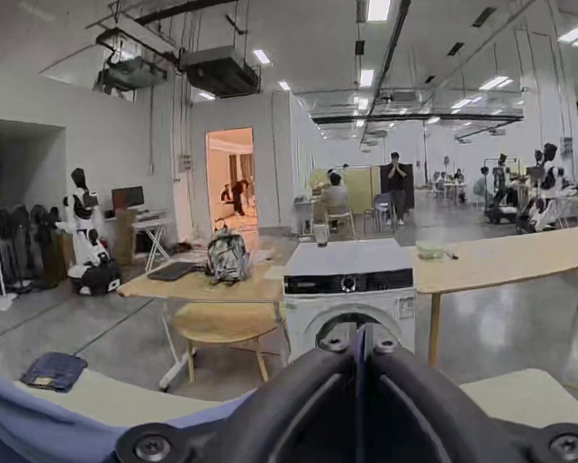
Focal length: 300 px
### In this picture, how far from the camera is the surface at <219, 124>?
6.26 m

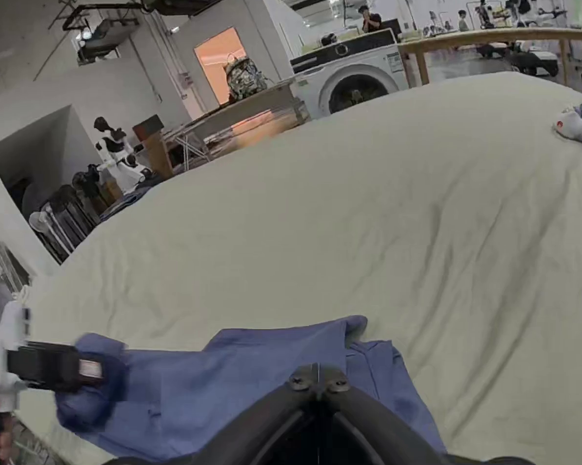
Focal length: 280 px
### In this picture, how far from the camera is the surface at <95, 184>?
4.07 m

